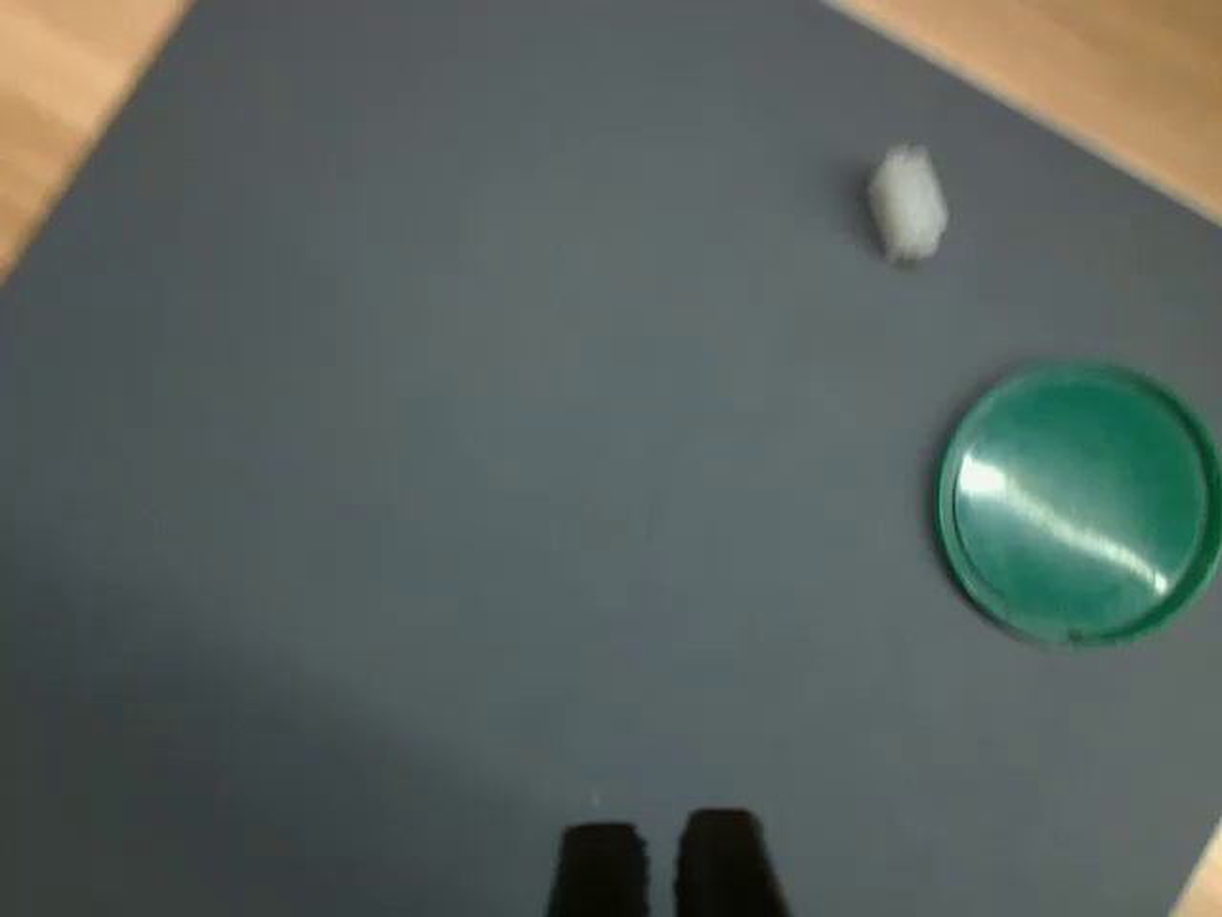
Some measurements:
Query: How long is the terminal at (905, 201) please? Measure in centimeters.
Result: 3.5 centimeters
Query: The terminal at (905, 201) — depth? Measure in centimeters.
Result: 34.7 centimeters
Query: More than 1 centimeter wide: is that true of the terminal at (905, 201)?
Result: yes
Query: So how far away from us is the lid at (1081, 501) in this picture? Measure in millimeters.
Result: 358 millimeters
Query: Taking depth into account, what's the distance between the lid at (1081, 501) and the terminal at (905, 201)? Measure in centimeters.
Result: 10.6 centimeters
